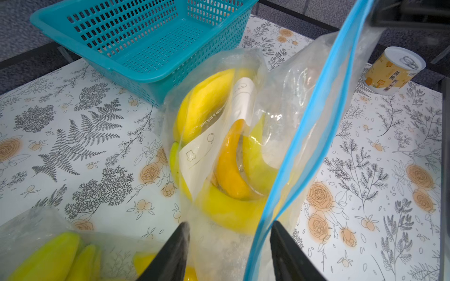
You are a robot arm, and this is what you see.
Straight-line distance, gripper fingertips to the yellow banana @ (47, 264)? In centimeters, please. 15.1
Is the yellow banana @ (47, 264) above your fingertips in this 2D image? no
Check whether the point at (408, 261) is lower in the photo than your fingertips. yes
